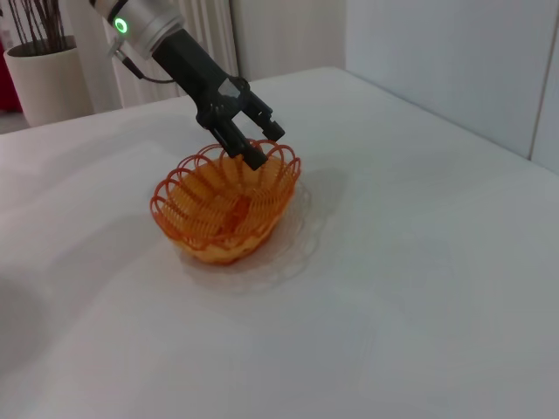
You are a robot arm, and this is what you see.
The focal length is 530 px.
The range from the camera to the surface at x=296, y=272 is 42.9 cm.
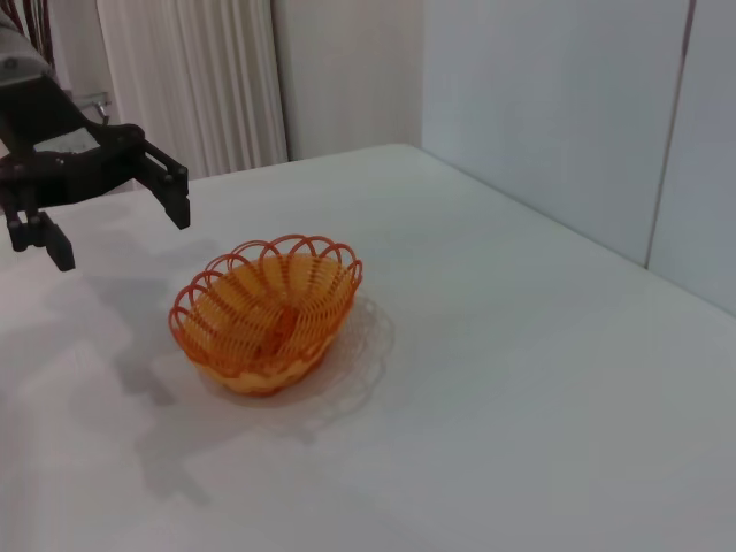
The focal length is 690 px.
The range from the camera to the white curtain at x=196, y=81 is 180.5 cm.
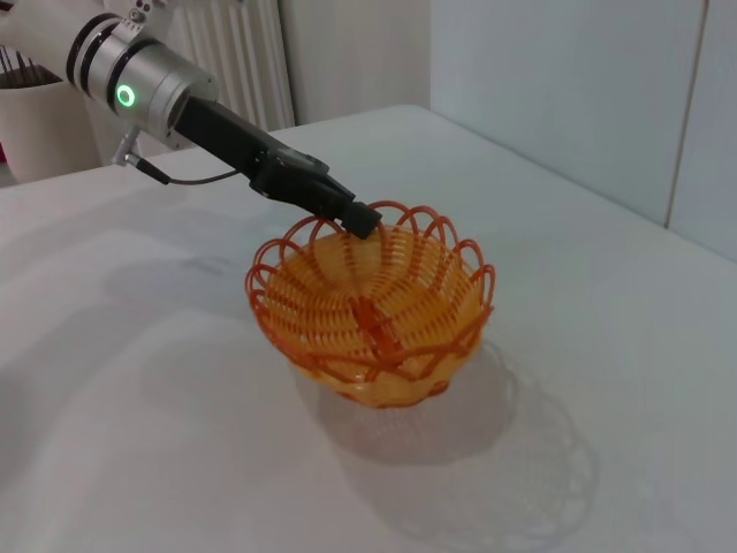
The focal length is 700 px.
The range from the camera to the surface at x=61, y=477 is 37.8 cm.
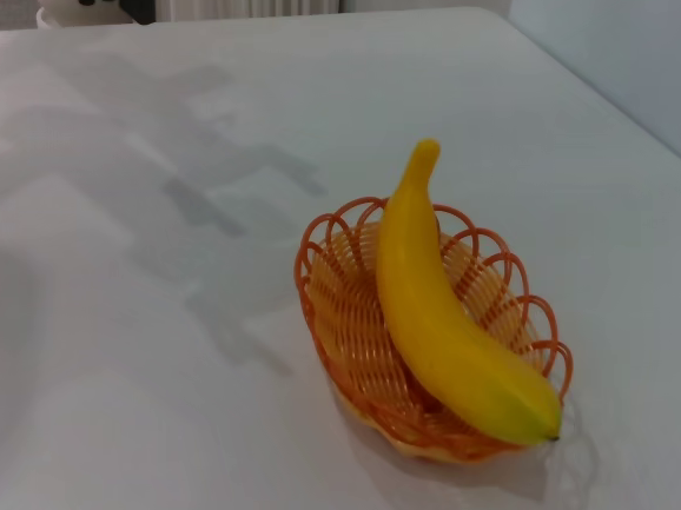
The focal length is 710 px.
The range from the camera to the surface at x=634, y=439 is 35.3 cm.
